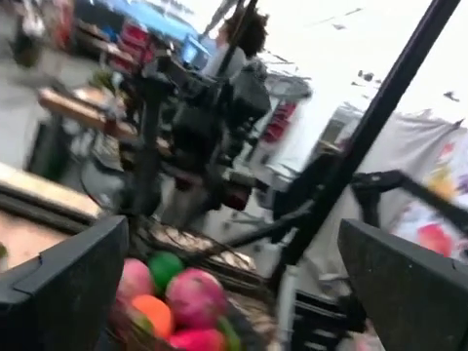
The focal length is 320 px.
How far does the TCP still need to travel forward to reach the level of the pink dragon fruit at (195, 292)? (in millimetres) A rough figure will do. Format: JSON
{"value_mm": 283}

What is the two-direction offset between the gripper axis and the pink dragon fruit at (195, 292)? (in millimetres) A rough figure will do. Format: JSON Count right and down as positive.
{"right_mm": -35, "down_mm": 263}

